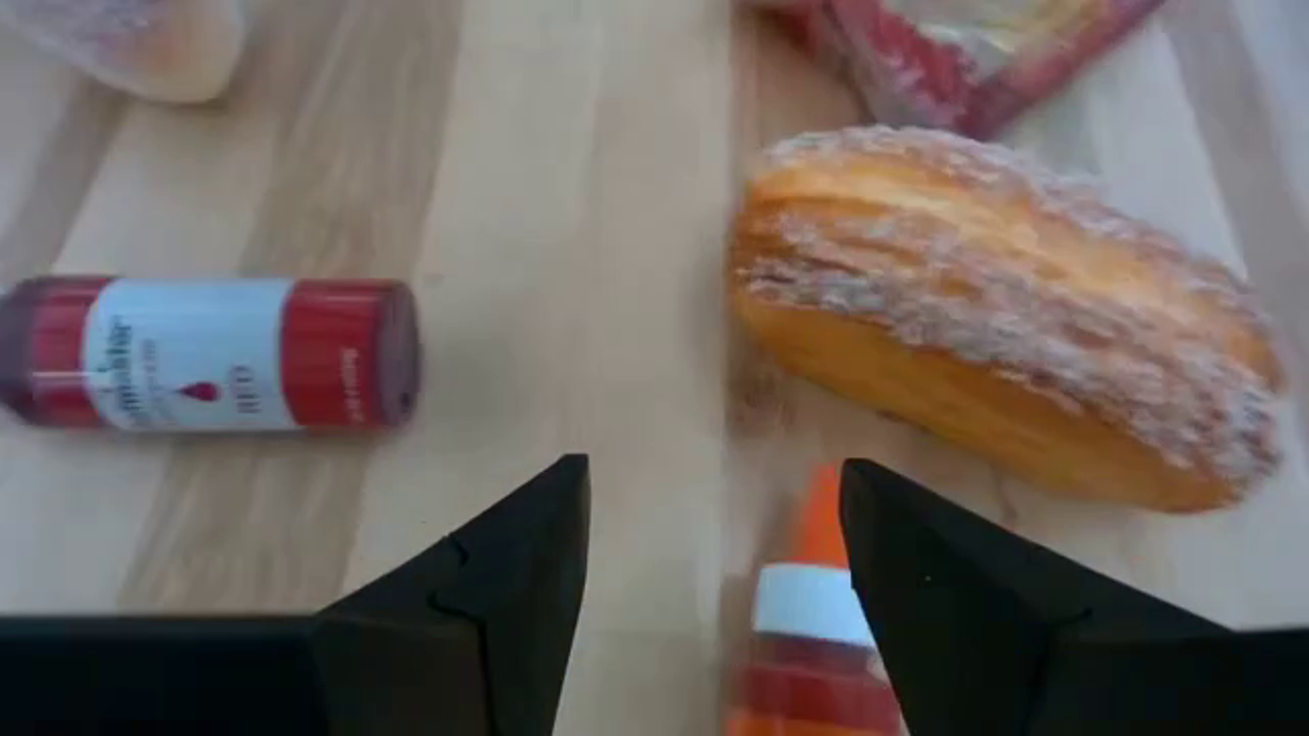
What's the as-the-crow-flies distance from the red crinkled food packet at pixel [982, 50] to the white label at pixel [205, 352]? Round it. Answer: 24 centimetres
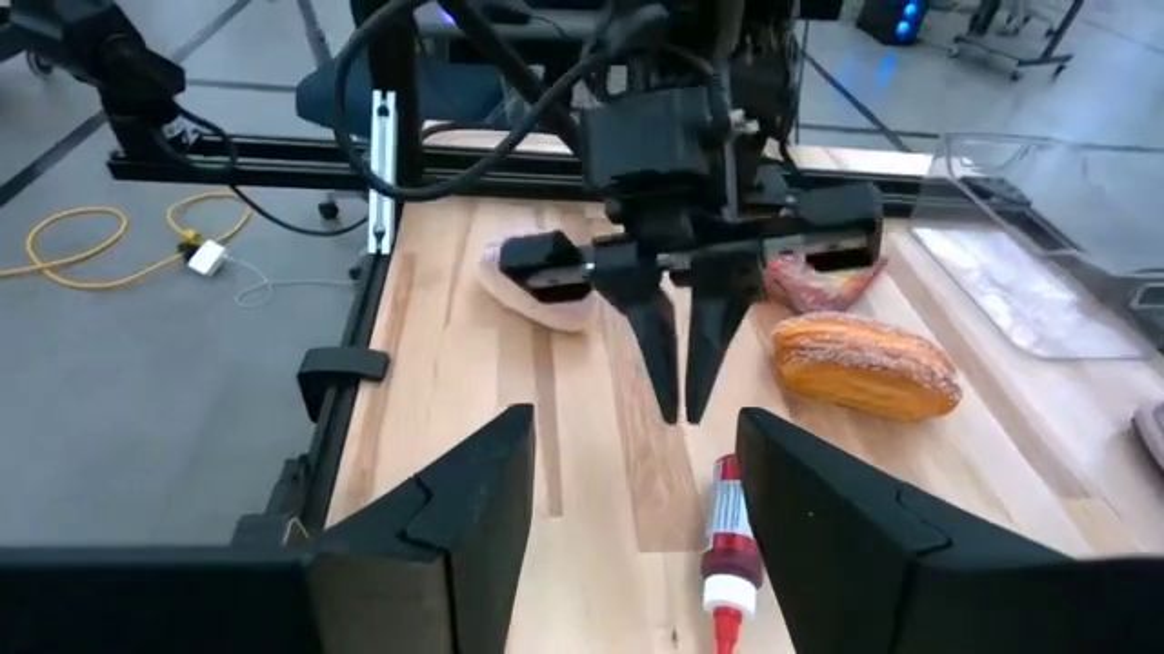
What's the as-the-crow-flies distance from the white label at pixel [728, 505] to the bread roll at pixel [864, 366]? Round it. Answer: 16 centimetres
